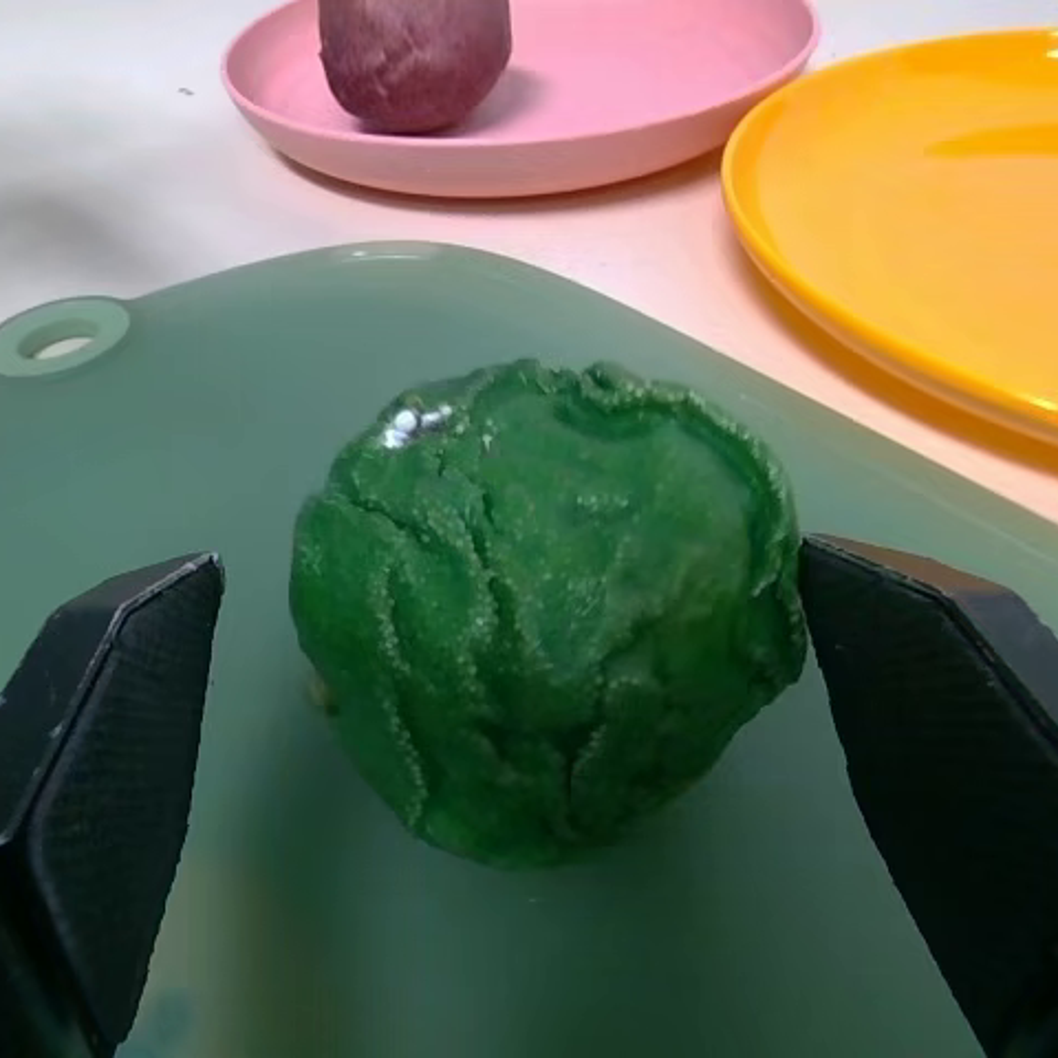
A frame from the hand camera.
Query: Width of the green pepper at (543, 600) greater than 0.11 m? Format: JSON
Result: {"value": false}
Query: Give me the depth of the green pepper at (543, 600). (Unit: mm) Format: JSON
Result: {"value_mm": 84}
